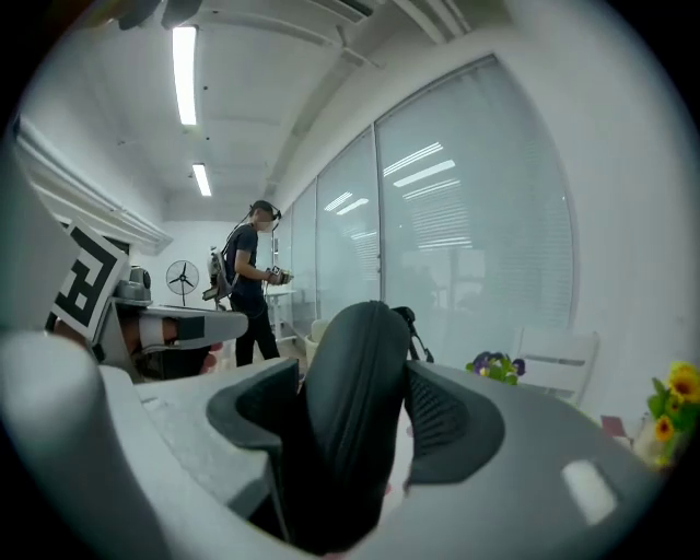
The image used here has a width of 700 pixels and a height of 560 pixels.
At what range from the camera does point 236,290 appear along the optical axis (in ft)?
3.670

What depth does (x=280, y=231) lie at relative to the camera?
3529 mm

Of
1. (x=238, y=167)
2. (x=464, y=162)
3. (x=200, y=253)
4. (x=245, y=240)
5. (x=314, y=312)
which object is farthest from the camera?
(x=200, y=253)

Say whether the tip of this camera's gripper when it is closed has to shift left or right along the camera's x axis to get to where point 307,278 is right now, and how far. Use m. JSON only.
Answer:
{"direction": "left", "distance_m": 0.589}

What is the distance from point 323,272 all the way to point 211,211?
12.995 ft

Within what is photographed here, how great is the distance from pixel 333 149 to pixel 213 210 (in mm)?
3783

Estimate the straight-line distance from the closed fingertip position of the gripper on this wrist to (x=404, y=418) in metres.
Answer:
0.308

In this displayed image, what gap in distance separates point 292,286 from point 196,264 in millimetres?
2849

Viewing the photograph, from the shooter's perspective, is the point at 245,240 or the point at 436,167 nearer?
the point at 436,167

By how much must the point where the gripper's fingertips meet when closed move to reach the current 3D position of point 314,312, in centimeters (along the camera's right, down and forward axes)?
(-47.2, 35.9, 203.0)

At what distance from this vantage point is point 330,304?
5.859 feet

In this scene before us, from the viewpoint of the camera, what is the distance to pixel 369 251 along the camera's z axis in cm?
126.7

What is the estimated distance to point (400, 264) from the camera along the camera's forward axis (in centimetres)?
104.4

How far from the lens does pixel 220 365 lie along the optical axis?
1548mm

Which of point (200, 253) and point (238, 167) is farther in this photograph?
point (200, 253)

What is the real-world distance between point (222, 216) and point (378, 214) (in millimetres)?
4427

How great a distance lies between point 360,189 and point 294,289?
1.990m

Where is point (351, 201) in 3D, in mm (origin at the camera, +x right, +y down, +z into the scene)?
(8, -722, 1420)

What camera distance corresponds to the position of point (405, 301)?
3.375ft

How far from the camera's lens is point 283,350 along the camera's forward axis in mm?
2152

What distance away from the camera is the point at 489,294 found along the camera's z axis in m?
0.634

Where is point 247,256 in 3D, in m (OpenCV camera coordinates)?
(-0.747, -0.179, 1.084)

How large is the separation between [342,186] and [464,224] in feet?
4.063

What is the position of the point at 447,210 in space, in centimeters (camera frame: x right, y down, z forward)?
(51.9, -37.8, 77.2)

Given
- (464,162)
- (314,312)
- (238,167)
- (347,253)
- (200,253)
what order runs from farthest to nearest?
(200,253) → (238,167) → (314,312) → (347,253) → (464,162)

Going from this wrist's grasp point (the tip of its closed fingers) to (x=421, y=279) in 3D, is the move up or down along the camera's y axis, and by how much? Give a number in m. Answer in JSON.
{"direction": "up", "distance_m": 0.063}

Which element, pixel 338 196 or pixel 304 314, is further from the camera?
pixel 304 314
